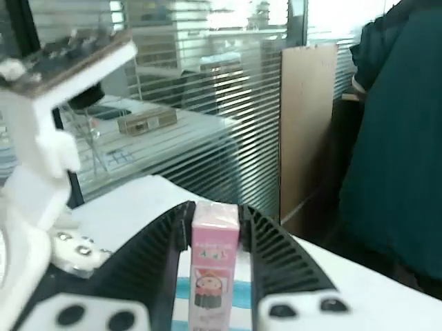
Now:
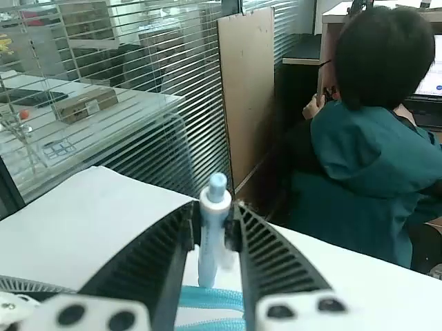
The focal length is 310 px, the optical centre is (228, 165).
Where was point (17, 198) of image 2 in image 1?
[77, 195]
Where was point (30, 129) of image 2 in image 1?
[98, 133]
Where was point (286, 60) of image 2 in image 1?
[345, 96]
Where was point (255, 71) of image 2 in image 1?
[313, 103]
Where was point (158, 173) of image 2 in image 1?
[210, 191]
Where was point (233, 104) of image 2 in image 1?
[289, 134]
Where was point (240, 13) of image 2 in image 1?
[304, 46]
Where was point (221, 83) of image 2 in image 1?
[279, 112]
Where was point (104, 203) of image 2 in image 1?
[156, 210]
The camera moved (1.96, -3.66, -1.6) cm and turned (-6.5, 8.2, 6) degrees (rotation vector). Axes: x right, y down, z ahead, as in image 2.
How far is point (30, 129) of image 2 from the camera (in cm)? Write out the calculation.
Same point in image 1: (98, 133)
Lens distortion: small
With the camera's turn undone = (98, 133) rotated by (6.5, -8.2, -6) degrees = (34, 111)
Disparity in y = 111 − 129 = -18 px
Pixels from centre = 111 − 165 = -54 px
Depth = (focal length × move down − pixels from centre × move ahead) / disparity = (310 × (-3.66) − (-54) × (-1.6)) / (-18) = (-1134.6 − 86.4) / (-18) = -1221 / (-18) = 67.8 cm
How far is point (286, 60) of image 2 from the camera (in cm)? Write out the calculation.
Same point in image 1: (345, 96)
Lens distortion: small
With the camera's turn undone = (345, 96) rotated by (6.5, -8.2, -6) degrees = (290, 52)
Disparity in y = 52 − 60 = -8 px, too small to triangulate
Depth by eye ≈ 154.8 cm
